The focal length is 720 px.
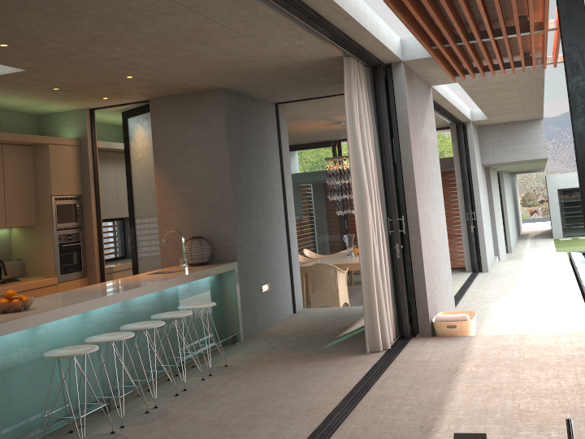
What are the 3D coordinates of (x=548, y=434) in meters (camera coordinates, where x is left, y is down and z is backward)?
(-1.55, 1.29, -4.51)

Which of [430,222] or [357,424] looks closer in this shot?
[357,424]

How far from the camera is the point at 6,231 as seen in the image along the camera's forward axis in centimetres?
870

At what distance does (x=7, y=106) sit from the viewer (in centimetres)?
845

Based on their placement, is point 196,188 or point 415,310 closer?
point 415,310

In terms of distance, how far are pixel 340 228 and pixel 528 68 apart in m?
8.85

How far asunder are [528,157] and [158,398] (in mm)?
12567

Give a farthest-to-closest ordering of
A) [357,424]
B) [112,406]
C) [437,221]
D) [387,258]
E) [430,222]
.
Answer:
[437,221] → [430,222] → [387,258] → [112,406] → [357,424]

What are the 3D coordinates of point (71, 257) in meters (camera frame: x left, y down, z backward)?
(2.69, 0.45, -8.86)

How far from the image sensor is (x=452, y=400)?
17.7 ft

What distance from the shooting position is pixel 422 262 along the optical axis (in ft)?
25.5

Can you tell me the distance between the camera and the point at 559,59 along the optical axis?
774 cm

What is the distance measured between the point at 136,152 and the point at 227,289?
2336mm

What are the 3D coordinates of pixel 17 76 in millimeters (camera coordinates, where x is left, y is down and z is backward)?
(2620, -1363, -6762)

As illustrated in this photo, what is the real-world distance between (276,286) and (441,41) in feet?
14.6

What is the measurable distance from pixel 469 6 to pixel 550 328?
5.27 meters

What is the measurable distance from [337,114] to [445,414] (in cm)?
763

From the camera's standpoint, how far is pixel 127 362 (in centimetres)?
650

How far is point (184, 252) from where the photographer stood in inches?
307

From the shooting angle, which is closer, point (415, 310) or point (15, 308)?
point (15, 308)

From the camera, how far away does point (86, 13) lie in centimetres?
489

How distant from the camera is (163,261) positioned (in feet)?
28.8

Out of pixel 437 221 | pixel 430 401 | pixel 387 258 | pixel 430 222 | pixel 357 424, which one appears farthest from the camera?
pixel 437 221
